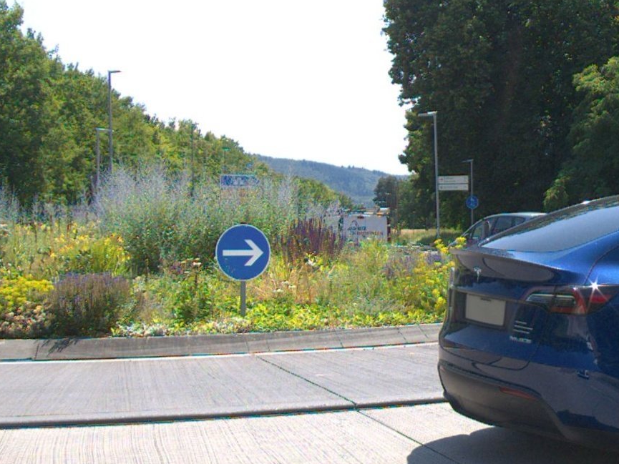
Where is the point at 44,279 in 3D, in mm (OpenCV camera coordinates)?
(-2984, 514, 13587)

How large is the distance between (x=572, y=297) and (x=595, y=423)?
0.67 metres

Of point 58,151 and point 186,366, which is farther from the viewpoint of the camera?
point 58,151

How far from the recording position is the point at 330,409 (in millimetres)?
8493

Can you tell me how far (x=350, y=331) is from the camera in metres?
12.5

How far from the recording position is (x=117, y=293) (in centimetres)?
1167

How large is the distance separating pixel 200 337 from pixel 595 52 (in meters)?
47.7

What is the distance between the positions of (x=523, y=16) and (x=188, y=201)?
5109 cm

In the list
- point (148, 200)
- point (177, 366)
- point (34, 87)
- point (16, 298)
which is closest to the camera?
point (177, 366)

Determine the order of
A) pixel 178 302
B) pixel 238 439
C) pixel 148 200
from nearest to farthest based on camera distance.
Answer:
pixel 238 439 → pixel 178 302 → pixel 148 200

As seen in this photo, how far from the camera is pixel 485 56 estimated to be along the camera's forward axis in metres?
58.7

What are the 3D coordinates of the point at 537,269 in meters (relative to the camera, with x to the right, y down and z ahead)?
(1.23, 0.20, 6.15)

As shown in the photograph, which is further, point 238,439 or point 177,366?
point 177,366

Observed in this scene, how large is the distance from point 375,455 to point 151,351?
4591 mm

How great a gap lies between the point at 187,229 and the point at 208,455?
9.11m

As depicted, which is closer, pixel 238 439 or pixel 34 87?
pixel 238 439

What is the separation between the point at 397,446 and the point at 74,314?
16.7 feet

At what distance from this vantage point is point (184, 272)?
15.2 metres

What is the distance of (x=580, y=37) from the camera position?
5669 cm

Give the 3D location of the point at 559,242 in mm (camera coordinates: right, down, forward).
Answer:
(1367, 59, 6243)

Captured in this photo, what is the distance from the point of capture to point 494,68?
59.2 metres

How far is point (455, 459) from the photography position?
22.7ft

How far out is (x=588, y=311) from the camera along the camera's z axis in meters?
6.00
